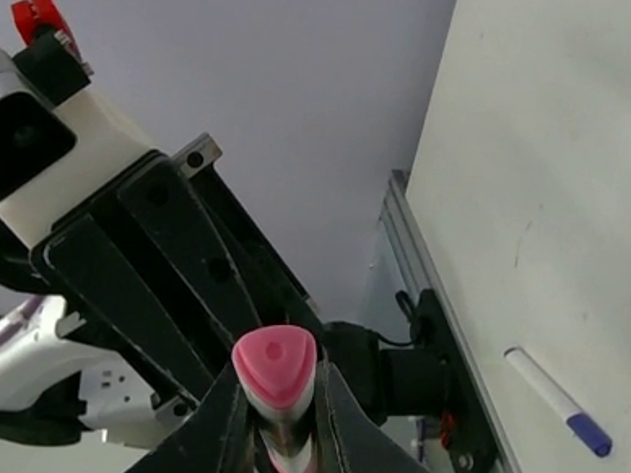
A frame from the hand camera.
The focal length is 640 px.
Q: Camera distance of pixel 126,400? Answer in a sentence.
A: From the lens, pixel 126,400 is about 54 cm away.
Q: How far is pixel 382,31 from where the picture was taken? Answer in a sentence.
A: Seen from the camera, pixel 382,31 lies at a depth of 70 cm.
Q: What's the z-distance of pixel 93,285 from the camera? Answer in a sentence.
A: Pixel 93,285 lies at roughly 21 cm from the camera.
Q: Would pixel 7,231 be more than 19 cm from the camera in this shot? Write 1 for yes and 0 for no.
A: 1
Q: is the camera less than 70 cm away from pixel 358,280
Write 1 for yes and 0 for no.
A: 0
